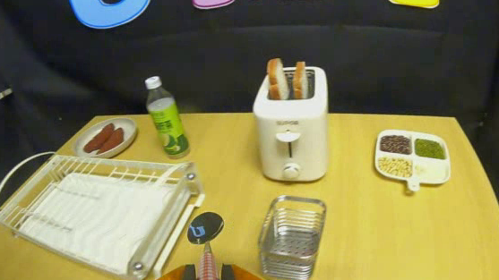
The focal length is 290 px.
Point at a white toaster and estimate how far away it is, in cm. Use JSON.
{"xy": [290, 117], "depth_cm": 43.0}
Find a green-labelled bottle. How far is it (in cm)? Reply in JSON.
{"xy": [159, 102], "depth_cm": 58.1}
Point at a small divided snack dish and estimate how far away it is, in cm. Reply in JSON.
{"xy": [409, 157], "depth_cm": 45.9}
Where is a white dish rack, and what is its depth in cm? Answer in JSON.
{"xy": [99, 209], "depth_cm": 55.1}
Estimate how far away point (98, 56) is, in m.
0.85
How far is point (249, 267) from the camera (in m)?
0.38
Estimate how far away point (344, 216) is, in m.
0.41
